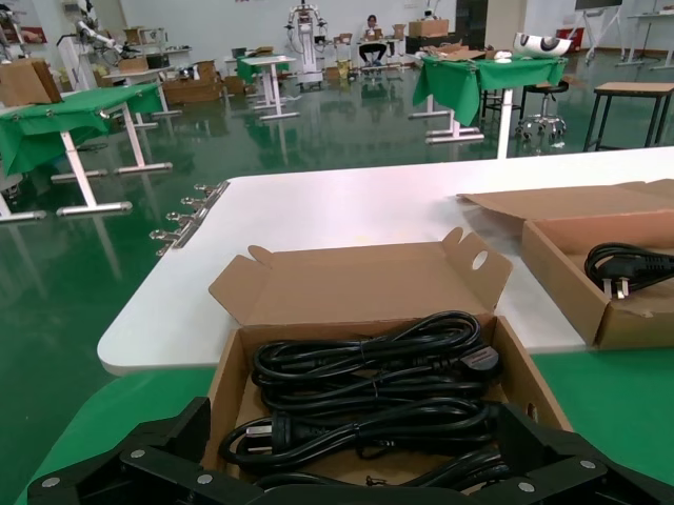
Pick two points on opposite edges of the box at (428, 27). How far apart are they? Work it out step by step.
Real size ~ 40.8 cm
Opposite edges: (410, 27), (449, 27)
Size in the image = 449 - 410 = 39 px
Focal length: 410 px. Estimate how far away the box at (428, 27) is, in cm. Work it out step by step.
Depth = focal length * real size / size in the image = 410 * 40.8 / 39 = 428.9 cm
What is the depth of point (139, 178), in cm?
343.6
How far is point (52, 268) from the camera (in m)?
2.211
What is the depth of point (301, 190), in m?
0.772
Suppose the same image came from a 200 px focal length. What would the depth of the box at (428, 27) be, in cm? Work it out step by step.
Depth = focal length * real size / size in the image = 200 * 40.8 / 39 = 209.2 cm
